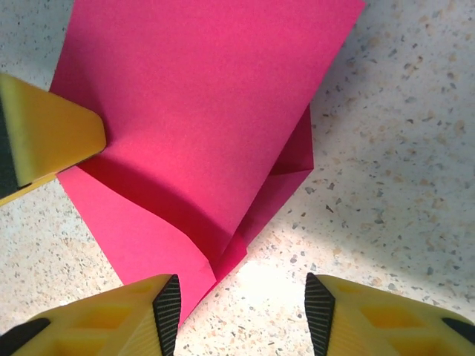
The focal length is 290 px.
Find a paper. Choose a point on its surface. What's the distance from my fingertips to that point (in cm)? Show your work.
Where the fingertips would meet: at (242, 288), depth ≈ 9.3 cm
Paper: at (200, 87), depth ≈ 11.5 cm
Ahead = object depth - fingertip depth = 11.5 - 9.3 = 2.2 cm
Right of the fingertips ≈ -1.6 cm
Down from the fingertips ≈ -7.2 cm
Total distance = sqrt(ahead^2 + right^2 + down^2) = sqrt(2.2^2 + (-1.6)^2 + (-7.2)^2) = 7.7 cm
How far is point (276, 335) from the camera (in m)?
0.146
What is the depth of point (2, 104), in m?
0.086
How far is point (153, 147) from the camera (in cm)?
12.5
